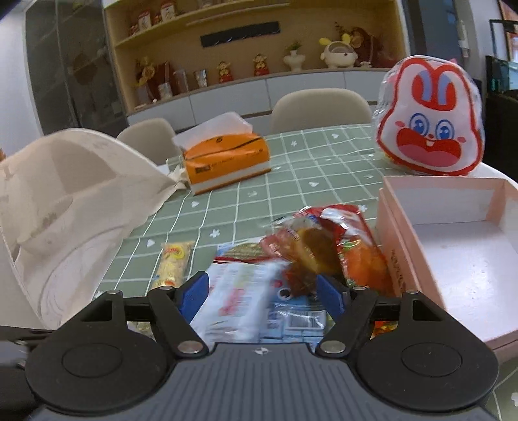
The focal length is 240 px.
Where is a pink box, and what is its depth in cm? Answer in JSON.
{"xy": [398, 259], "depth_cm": 17.6}
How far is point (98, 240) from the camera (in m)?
0.360
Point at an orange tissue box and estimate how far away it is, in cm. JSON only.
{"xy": [227, 155], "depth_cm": 41.3}
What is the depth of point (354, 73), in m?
1.053
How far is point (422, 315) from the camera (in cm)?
7.0
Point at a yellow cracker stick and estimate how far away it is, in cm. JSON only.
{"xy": [173, 262], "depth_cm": 24.8}
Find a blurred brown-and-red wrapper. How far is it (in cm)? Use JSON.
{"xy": [304, 256], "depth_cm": 19.5}
